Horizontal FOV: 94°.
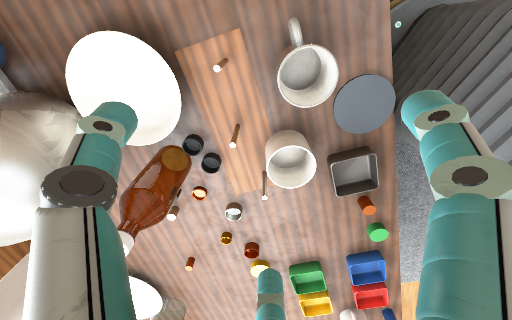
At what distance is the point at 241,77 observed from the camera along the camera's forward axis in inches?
16.97

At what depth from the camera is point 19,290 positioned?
3.453ft

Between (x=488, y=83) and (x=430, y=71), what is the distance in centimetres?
18.3

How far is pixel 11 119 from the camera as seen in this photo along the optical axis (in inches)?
14.10

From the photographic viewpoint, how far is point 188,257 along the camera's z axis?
0.67 meters

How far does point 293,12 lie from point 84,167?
0.41 metres

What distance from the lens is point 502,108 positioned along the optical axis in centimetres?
43.8

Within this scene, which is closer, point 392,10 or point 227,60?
point 227,60

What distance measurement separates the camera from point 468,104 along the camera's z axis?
49.9 cm

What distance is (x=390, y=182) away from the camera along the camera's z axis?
533 millimetres

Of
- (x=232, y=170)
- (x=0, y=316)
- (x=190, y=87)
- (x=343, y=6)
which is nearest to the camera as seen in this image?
(x=343, y=6)

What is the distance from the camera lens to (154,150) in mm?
511

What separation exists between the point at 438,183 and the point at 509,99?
0.56 m

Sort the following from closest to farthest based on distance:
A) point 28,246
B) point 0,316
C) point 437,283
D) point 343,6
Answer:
point 437,283
point 343,6
point 28,246
point 0,316

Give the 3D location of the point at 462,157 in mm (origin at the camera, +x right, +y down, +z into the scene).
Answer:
(59, -1, 69)

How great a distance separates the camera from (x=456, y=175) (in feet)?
0.21

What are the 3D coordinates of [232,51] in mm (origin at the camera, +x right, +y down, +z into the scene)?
(-40, -186, 410)

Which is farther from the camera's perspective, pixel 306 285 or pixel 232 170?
pixel 306 285

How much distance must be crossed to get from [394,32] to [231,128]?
737mm

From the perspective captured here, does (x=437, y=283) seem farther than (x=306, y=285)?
No

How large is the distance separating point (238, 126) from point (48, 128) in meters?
0.32

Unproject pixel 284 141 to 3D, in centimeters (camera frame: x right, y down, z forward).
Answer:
(5.1, -3.3, 43.2)

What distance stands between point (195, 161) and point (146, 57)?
21.8cm
